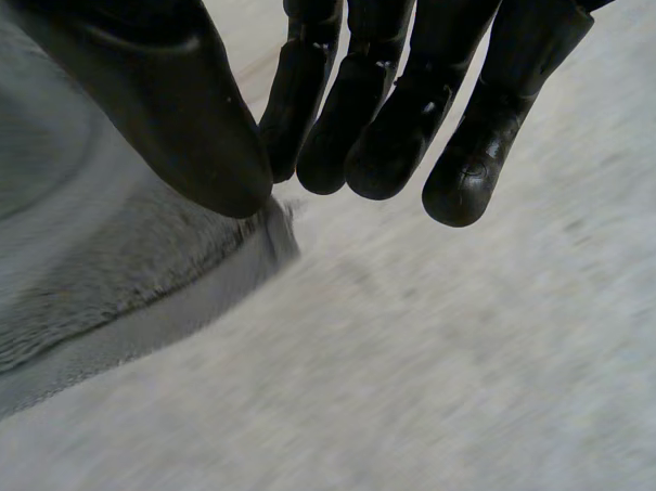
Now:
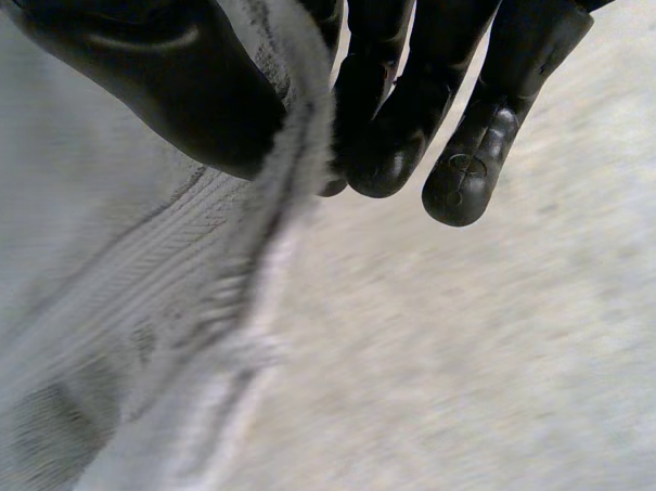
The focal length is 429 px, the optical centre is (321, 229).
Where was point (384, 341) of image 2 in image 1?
[295, 464]
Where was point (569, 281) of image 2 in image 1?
[453, 350]
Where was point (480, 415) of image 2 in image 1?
out of view
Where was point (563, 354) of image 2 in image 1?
[466, 424]
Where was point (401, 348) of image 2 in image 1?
[314, 466]
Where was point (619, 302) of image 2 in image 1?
[500, 359]
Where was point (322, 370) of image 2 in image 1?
out of view
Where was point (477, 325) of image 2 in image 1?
[382, 419]
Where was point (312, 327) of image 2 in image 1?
[217, 472]
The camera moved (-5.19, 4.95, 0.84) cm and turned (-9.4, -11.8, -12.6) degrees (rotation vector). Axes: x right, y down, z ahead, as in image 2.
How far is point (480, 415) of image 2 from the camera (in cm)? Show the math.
Match in image 1: out of view, so can't triangulate
Depth by eye ≈ 51.0 cm
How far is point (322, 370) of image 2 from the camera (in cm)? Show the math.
Match in image 1: out of view, so can't triangulate
Depth by eye ≈ 52.7 cm
